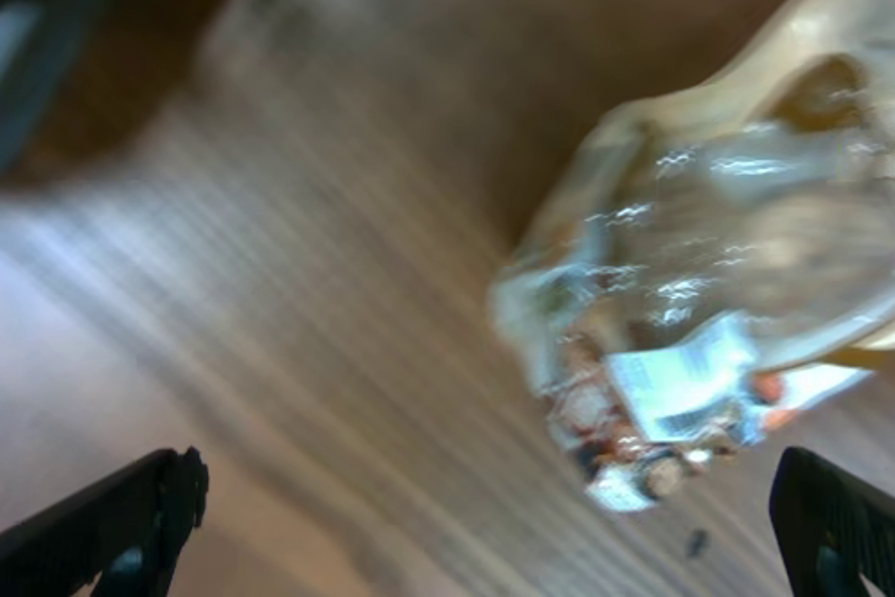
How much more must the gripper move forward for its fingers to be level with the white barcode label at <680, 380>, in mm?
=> Counting only the direction the gripper points, the white barcode label at <680, 380> is ahead of the jaw tips by 73 millimetres.
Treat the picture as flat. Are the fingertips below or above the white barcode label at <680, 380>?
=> In the picture, the fingertips are below the white barcode label at <680, 380>.
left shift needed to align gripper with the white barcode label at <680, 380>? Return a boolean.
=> False
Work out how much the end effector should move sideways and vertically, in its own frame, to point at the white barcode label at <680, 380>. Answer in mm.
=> The alignment correction needed for the white barcode label at <680, 380> in the end effector's frame is 60 millimetres to the right and 34 millimetres down.
